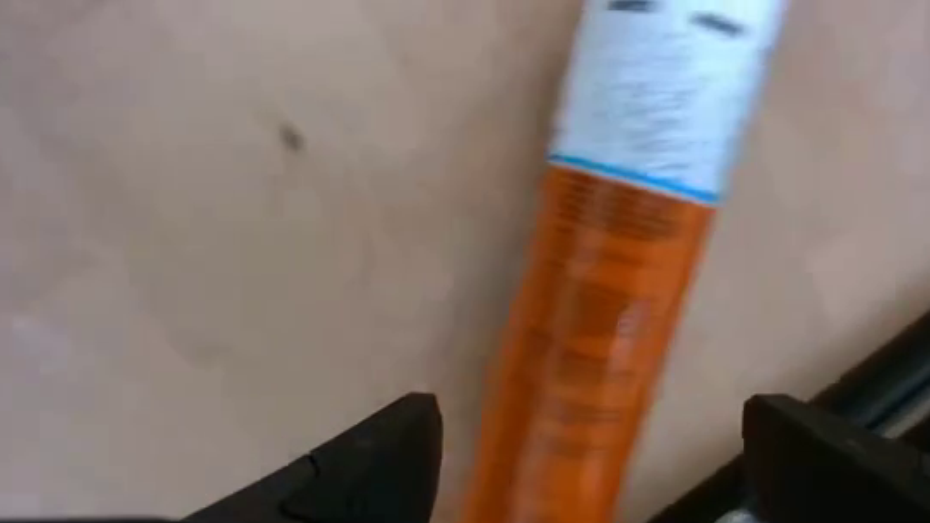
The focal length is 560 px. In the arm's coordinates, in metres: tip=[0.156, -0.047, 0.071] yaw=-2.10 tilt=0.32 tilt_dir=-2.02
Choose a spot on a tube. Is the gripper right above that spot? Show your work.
Tube: at (608, 325)
Going straight down, the gripper lands at: (520, 317)
Error right in the image ≈ 0.020 m
Error up in the image ≈ 0.001 m
Image right, in the arm's axes = (cos(yaw), sin(yaw)) = (cos(-2.10), sin(-2.10)) = (-0.505, -0.863)
Image up, in the arm's axes = (-sin(yaw), cos(yaw)) = (0.863, -0.505)
Move = error right · image right + error up · image up = 0.020 · (-0.505, -0.863) + 0.001 · (0.863, -0.505) = (-0.009, -0.018) m
New position = tip + move = (0.156, -0.047) + (-0.009, -0.018) = (0.147, -0.065) m
Distance to move = √((-0.009)² + (-0.018)²) = 0.02012 m
Lined up (within 0.02 m)? 0.02012 ≥ 0.02, so no
